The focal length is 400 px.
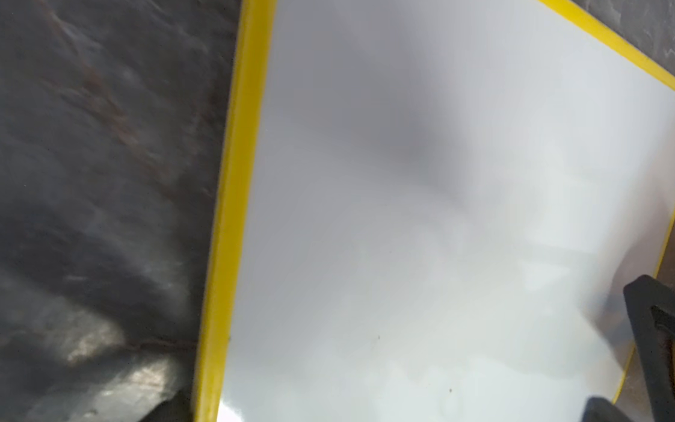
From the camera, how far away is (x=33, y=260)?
0.09m

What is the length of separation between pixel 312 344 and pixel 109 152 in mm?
75

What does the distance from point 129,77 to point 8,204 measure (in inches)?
1.33

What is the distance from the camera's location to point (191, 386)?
0.12 metres

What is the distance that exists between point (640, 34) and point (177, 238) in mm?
221

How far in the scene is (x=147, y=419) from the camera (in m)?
0.09

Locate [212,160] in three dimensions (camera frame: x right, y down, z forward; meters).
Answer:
(-0.031, -0.012, 0.106)

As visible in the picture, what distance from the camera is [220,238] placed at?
0.353 feet

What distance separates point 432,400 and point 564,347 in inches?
3.84

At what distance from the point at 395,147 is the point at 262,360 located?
0.07 metres

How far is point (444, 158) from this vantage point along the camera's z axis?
0.13 m

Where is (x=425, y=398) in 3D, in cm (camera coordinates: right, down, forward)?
(3.5, 6.8, 15.9)

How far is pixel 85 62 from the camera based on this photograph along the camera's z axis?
3.48 inches

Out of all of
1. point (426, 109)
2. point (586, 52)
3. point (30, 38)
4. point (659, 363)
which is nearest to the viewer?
point (30, 38)

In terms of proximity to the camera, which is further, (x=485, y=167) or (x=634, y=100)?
(x=634, y=100)

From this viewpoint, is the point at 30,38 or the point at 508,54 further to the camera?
the point at 508,54

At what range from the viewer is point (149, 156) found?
9.9cm

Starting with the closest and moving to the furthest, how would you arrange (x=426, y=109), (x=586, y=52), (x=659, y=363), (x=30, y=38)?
(x=30, y=38) < (x=426, y=109) < (x=586, y=52) < (x=659, y=363)

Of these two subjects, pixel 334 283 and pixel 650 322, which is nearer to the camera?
pixel 334 283

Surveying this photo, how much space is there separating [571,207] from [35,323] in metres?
0.19

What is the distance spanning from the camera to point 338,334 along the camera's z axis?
0.13 meters

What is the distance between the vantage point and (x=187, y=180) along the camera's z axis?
104 mm

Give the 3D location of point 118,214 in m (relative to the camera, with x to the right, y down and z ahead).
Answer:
(-0.050, 0.000, 0.099)
